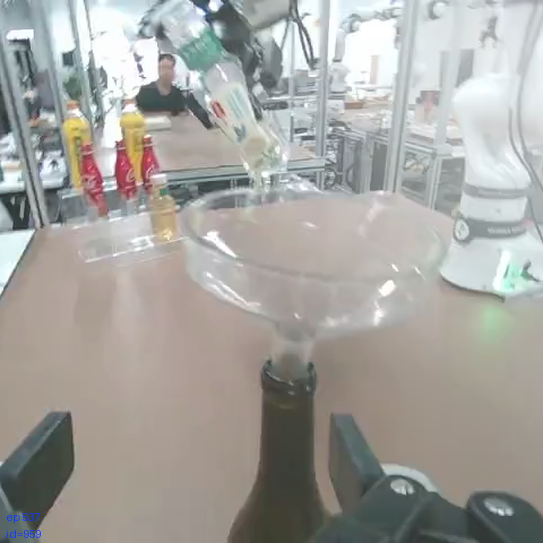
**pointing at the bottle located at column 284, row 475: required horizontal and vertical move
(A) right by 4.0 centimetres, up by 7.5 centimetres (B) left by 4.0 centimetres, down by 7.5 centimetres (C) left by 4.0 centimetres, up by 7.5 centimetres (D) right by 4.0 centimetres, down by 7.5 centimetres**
D

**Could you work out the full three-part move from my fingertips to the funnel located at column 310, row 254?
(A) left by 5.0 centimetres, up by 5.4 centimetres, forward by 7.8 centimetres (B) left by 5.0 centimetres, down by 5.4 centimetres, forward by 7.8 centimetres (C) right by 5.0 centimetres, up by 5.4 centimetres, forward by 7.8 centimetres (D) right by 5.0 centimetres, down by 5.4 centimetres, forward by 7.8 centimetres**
C

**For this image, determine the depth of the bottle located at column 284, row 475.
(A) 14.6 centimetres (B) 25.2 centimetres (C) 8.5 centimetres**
B

